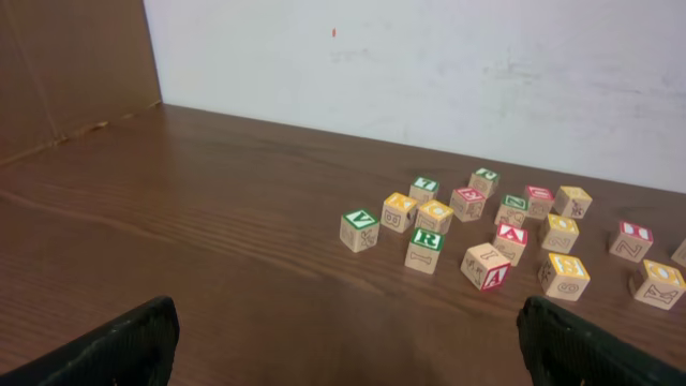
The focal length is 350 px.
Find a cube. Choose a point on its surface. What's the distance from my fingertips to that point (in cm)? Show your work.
Where the fingertips would meet: at (341, 316), depth ≈ 9.5 cm
Cube: at (563, 273), depth ≈ 31.7 cm
Ahead = object depth - fingertip depth = 31.7 - 9.5 = 22.2 cm
Right of the fingertips ≈ 20.1 cm
Down from the fingertips ≈ 4.0 cm
Straight-line distance = √(ahead² + right² + down²) = √(22.2² + 20.1² + 4.0²) = 30.2 cm
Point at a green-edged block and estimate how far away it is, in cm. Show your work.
Pixel: (427, 239)
Edge pixels: (413, 234), (443, 243)
Size in pixels = √((443 - 413)² + (243 - 234)²) = 31 px
Actual size ≈ 3.0 cm
Depth = focal length × actual size / size in pixels = 350 × 3.0 / 31 = 33.9 cm
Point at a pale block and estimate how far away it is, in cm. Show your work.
Pixel: (358, 220)
Edge pixels: (359, 209), (359, 251)
Size in pixels = 251 - 209 = 42 px
Actual size ≈ 4.4 cm
Depth = focal length × actual size / size in pixels = 350 × 4.4 / 42 = 36.7 cm
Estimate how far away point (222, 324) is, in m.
0.279
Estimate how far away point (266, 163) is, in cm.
51.8
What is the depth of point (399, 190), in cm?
48.0
